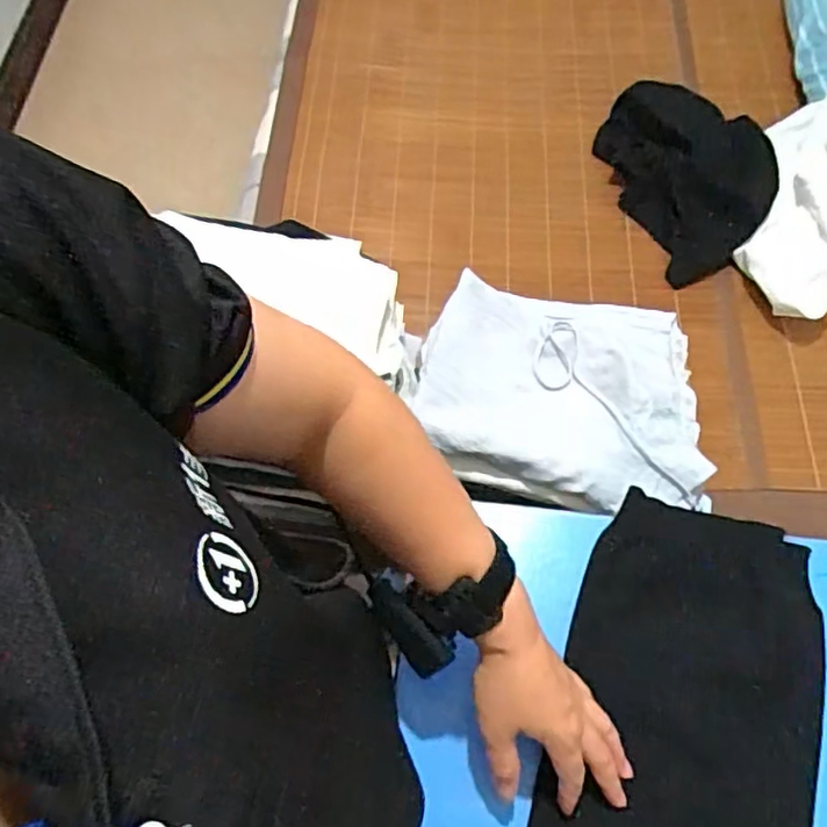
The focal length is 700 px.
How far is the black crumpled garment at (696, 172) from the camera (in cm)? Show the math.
Opposite edges: (620, 94), (729, 264)
Actual size ≈ 33.0 cm
Size in pixels = √((729 − 620)² + (264 − 94)²) = 202 px
Distance from the camera = focal length × actual size ÷ size in pixels = 700 × 33.0 ÷ 202 = 114.4 cm
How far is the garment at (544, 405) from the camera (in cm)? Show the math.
Opposite edges: (408, 403), (715, 470)
Actual size ≈ 34.4 cm
Size in pixels = √((715 − 408)² + (470 − 403)²) = 314 px
Distance from the camera = focal length × actual size ÷ size in pixels = 700 × 34.4 ÷ 314 = 76.7 cm
